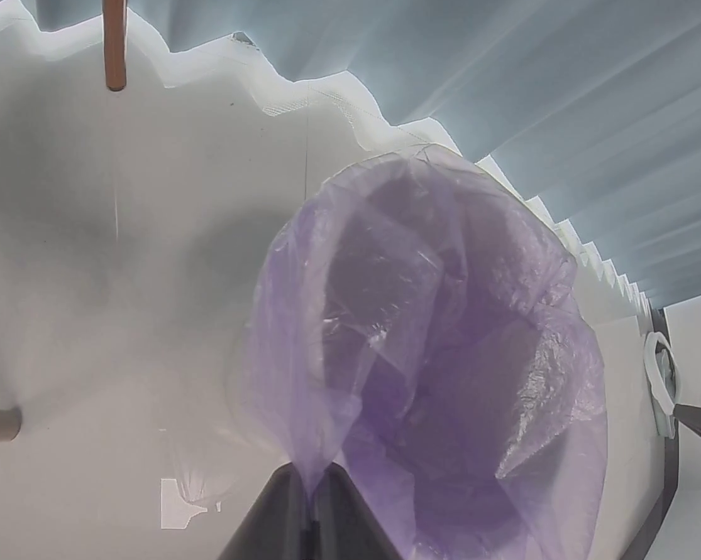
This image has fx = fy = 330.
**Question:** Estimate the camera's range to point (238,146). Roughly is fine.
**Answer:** approx. 41 cm

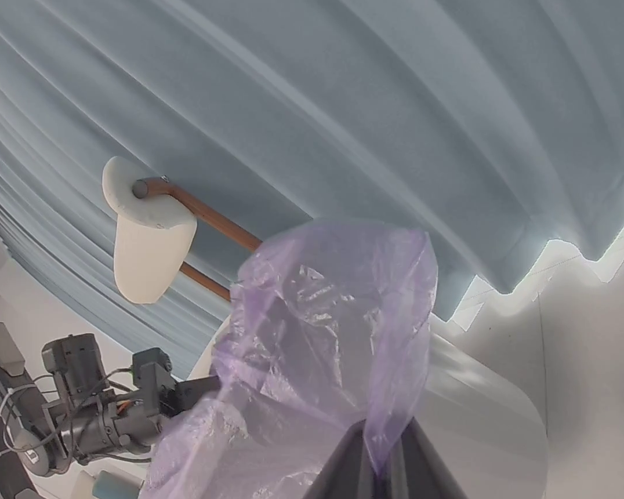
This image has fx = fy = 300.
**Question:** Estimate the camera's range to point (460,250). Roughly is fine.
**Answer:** approx. 56 cm

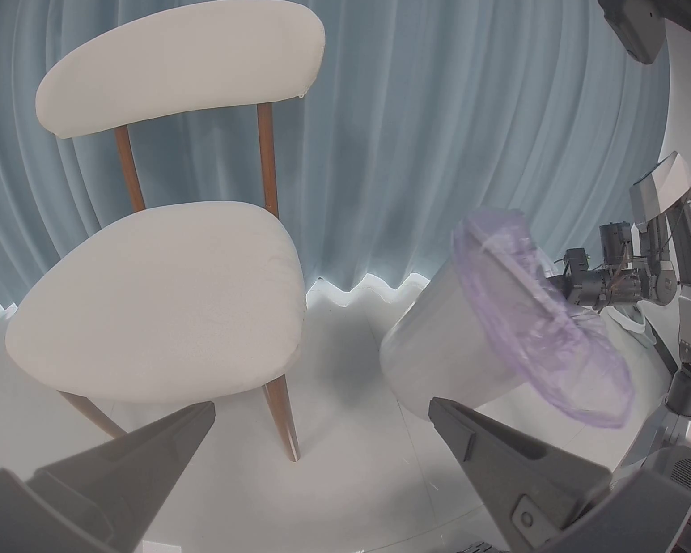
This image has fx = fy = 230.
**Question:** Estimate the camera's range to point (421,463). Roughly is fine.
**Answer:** approx. 48 cm

